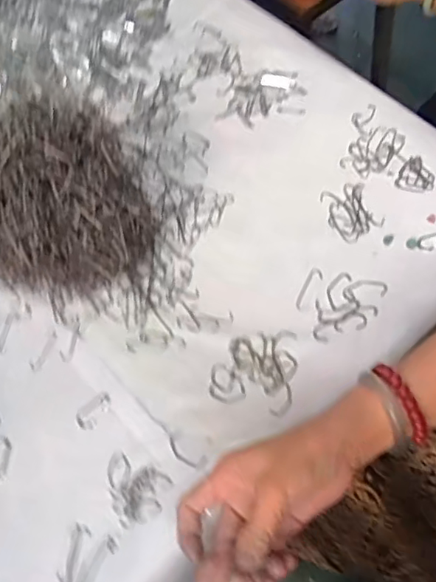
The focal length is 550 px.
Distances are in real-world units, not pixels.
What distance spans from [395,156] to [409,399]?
0.35 m

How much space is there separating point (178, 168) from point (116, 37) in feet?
0.71

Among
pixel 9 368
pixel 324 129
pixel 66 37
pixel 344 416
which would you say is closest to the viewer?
pixel 344 416

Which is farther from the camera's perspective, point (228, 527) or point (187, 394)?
point (187, 394)

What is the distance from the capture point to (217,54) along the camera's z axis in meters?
0.73

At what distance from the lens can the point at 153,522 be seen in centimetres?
47.3

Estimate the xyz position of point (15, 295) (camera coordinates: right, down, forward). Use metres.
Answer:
(-0.209, 0.006, 0.605)

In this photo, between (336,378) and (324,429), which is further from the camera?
(336,378)

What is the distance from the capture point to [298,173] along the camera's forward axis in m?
0.63

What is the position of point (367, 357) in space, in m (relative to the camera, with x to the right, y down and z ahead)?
(0.144, 0.063, 0.516)

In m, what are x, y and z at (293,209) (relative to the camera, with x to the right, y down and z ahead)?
(0.084, -0.089, 0.615)

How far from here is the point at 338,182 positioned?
0.61 meters

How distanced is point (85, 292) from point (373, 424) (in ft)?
1.13

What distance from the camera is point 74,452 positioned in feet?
1.69

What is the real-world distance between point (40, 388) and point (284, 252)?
11.04 inches

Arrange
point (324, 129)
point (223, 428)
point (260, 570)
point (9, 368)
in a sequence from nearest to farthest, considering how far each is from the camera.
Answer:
1. point (260, 570)
2. point (223, 428)
3. point (9, 368)
4. point (324, 129)

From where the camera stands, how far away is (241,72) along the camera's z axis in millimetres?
710

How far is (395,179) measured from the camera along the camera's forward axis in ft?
1.99

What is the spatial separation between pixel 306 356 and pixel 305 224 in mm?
155

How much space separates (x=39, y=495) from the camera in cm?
50.3

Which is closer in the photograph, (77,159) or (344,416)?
(344,416)

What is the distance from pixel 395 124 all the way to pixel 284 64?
6.30 inches

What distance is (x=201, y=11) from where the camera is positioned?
763 mm
